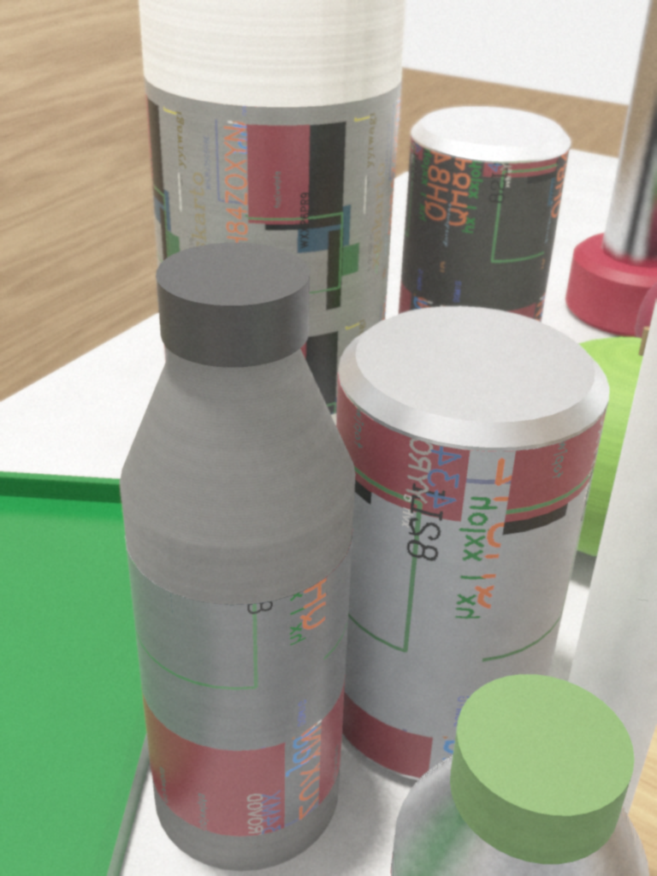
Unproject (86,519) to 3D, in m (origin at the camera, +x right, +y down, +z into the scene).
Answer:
(-0.092, 0.031, 0.375)

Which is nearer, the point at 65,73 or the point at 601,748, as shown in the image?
the point at 601,748

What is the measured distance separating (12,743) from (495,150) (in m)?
0.274

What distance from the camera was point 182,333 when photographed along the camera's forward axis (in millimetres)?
187

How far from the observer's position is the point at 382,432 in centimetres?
22.5

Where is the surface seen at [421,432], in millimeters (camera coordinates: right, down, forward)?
(21, -1, 219)

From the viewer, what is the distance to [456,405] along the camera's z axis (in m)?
0.222

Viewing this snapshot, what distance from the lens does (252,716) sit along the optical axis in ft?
0.742

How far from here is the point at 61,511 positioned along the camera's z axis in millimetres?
378

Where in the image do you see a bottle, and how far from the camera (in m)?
(239, 562), 0.201 m

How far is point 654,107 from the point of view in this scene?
1.544ft

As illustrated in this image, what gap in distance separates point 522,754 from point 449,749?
0.109 m

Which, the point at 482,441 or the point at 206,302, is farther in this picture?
the point at 482,441

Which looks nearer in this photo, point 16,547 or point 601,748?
point 601,748

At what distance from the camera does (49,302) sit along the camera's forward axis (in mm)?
809

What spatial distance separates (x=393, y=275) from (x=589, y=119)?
13.381ft

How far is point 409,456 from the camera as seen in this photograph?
223mm

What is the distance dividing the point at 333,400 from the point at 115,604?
10.7cm
